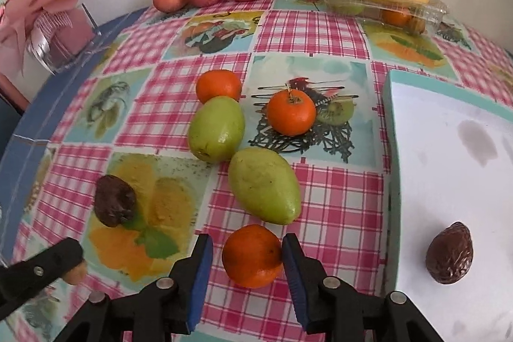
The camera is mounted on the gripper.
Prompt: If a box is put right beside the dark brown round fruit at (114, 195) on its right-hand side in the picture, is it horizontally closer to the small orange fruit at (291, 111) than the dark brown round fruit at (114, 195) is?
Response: Yes.

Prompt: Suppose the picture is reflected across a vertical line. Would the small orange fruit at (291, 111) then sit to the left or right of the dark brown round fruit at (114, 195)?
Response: Left.

